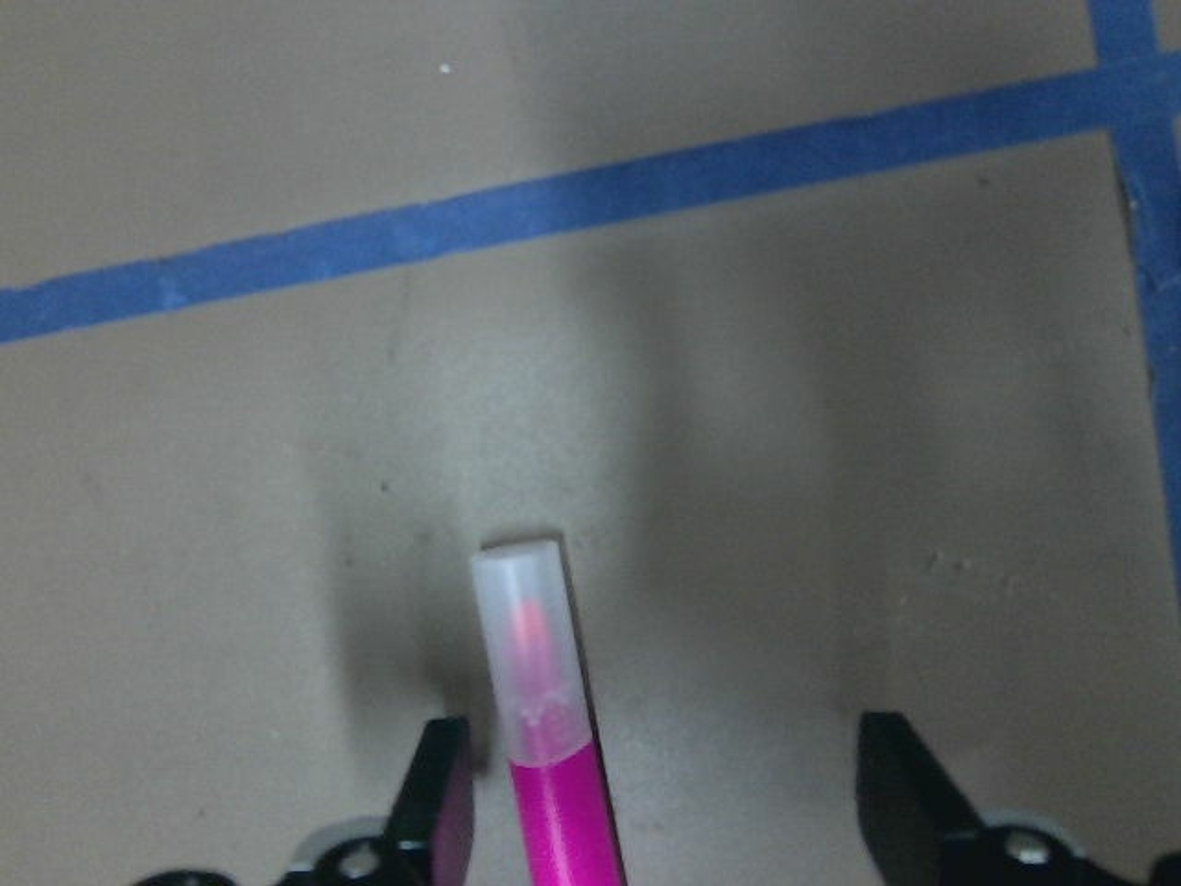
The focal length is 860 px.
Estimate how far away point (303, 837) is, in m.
0.16
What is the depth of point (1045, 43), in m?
0.14
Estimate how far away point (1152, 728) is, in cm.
15.0
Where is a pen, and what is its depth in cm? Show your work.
Position in the image: (560, 789)
Opposite edges: (503, 726), (588, 710)
Apparent size = sqrt((588 - 503)**2 + (726 - 710)**2) = 86 px
Physical size ~ 1.5 cm
Distance = focal length * physical size / apparent size = 860 * 1.5 / 86 = 15.0 cm
